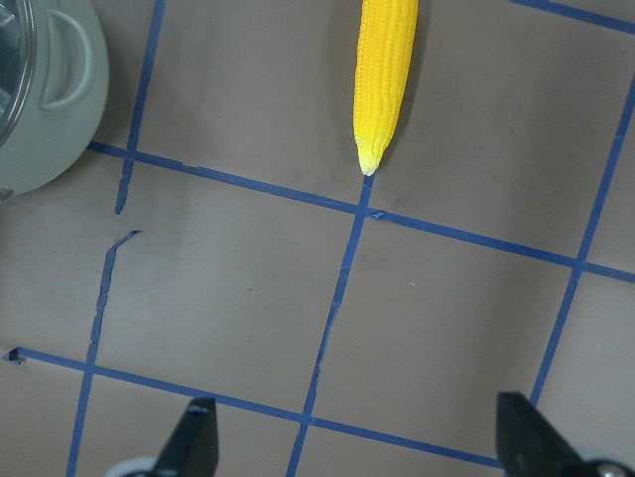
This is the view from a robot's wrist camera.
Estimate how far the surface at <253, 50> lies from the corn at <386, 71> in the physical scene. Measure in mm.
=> 136 mm
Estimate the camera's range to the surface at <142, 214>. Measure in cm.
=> 47.8 cm
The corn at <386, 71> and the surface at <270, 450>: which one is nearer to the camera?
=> The corn at <386, 71>
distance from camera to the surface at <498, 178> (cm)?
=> 47.0 cm
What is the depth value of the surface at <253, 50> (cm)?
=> 45.4 cm
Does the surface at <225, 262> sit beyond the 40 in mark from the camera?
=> No
